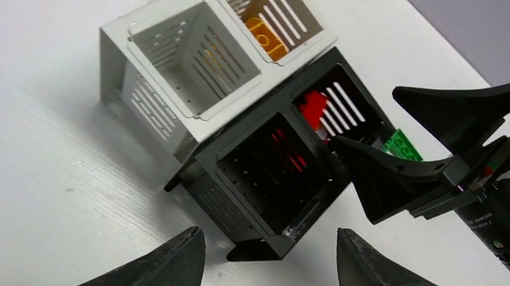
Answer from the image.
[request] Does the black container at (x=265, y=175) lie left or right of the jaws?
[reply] Left.
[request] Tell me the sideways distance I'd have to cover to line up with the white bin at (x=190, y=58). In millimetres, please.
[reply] Left by 89 millimetres.
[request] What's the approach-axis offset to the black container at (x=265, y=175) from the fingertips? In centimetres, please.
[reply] 18.8 centimetres.
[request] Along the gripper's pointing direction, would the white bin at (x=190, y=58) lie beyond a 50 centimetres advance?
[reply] No.
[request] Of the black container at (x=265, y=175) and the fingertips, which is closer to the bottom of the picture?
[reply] The fingertips.
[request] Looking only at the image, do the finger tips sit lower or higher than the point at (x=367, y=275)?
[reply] Higher.
